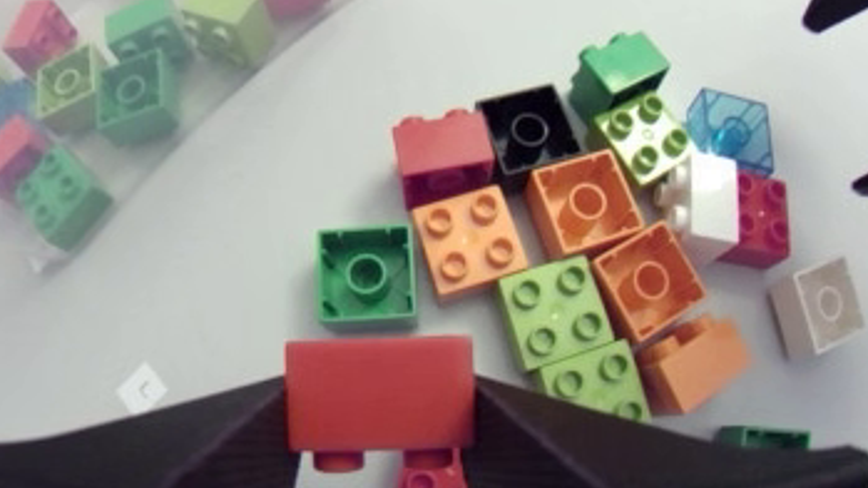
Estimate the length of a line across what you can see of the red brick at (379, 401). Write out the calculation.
Actual size ≈ 2.0 cm
Edges: (377, 337), (381, 449)
Size in pixels = √((381 − 377)² + (449 − 337)²) = 112 px
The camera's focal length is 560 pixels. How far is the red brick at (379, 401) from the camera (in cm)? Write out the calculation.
Distance from the camera = focal length × actual size / size in pixels = 560 × 2.0 / 112 = 10.0 cm
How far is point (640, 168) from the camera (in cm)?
18.5
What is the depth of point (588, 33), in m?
0.23
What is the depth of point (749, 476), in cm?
4.1
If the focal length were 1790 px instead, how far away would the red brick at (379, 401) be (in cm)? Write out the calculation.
Distance from the camera = focal length × actual size / size in pixels = 1790 × 2.0 / 112 = 32.0 cm
